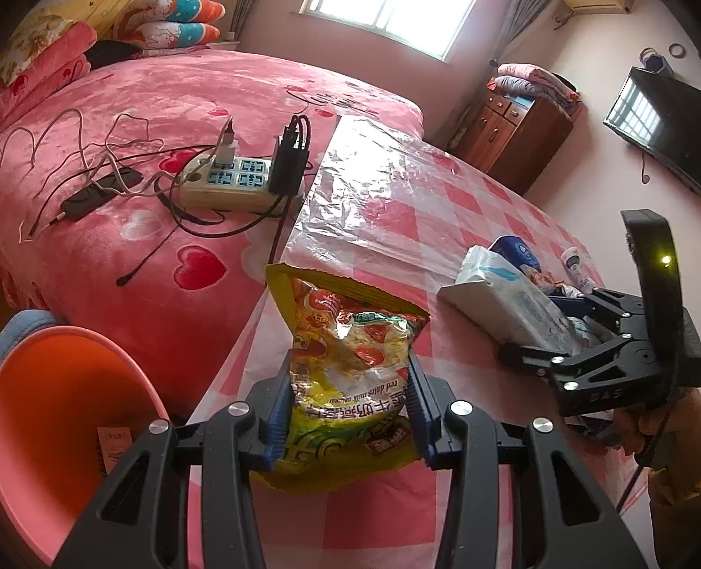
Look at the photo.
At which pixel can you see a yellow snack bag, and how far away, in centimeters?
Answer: (x=350, y=375), 10 centimetres
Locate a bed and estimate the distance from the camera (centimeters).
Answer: (x=172, y=101), 50 centimetres
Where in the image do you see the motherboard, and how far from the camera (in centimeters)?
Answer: I can't find the motherboard in this picture.
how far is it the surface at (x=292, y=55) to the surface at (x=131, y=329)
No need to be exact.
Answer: roughly 279 centimetres
